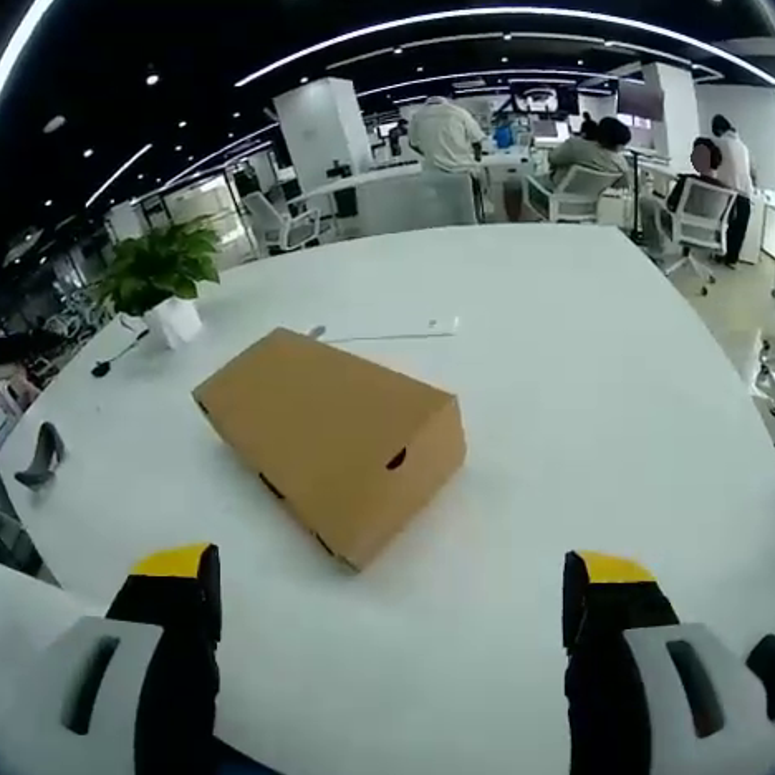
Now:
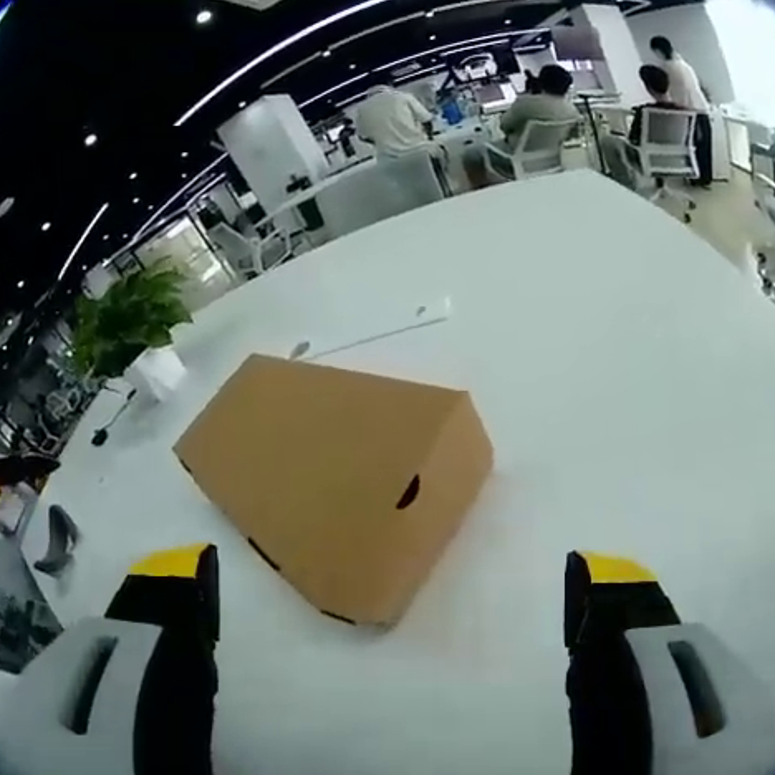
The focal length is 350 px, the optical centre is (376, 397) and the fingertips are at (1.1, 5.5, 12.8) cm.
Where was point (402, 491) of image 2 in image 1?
[391, 456]
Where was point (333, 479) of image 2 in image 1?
[339, 439]
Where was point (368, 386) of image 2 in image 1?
[374, 374]
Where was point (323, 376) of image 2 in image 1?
[338, 359]
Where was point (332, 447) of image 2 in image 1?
[341, 416]
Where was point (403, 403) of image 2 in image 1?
[404, 393]
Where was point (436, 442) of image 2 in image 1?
[423, 428]
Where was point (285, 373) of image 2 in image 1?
[306, 349]
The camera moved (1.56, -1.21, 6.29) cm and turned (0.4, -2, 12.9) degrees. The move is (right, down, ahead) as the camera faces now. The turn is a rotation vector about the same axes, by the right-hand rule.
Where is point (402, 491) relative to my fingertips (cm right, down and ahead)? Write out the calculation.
In image 1: (391, 456)
Lens distortion: small
Without the rotation = (391, 456) rotated by (-0.4, 2, -12.9) degrees = (416, 452)
Shift in y = 452 - 491 = -39 px
Pixels from centre = 452 - 397 = 55 px
Depth = (focal length * move down - pixels from centre * move ahead) / shift = (350 * (-1.21) - 55 * 6.29) / (-39) = (-423.5 - 345.95) / (-39) = -769.45 / (-39) = 19.7 cm
Right of the camera = (x - centre x) * depth / focal length = (402 - 376) * 19.7 / 350 = 1.5 cm
Down from the camera = (y - centre y) * depth / focal length = (491 - 397) * 19.7 / 350 = 5.3 cm
Offset = (right, down, depth) - fingertips = (1.5, 5.3, 19.7) - (1.1, 5.5, 12.8) = (0.4, -0.2, 6.9) cm
Between the fingers? no
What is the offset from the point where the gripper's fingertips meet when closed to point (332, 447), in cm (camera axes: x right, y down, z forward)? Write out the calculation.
In image 1: (341, 416)
Lens distortion: small
Without the rotation = (341, 416) rotated by (-0.4, 2, -12.9) degrees = (359, 424)
Shift in x = 359 - 332 = 27 px
Pixels from centre = 359 - 376 = -17 px
Depth = (focal length * move right - pixels from centre * move ahead) / shift = (350 * 1.56 - (-17) * 6.29) / 27 = (546 - (-106.93)) / 27 = 652.93 / 27 = 24.2 cm
Right of the camera = (x - centre x) * depth / focal length = (332 - 376) * 24.2 / 350 = -3.0 cm
Down from the camera = (y - centre y) * depth / focal length = (447 - 397) * 24.2 / 350 = 3.5 cm
Offset = (right, down, depth) - fingertips = (-3.0, 3.5, 24.2) - (1.1, 5.5, 12.8) = (-4.1, -2.0, 11.4) cm
Between the fingers? no
